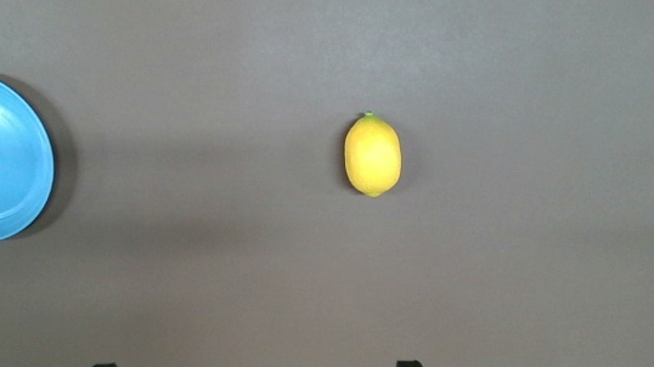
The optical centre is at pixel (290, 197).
Prompt: Can you work out the 3D position of the yellow lemon relative to the camera? Please use x right, y down, z forward and give the numbers in centimetres.
Response: [8.9, -4.5, 49.9]

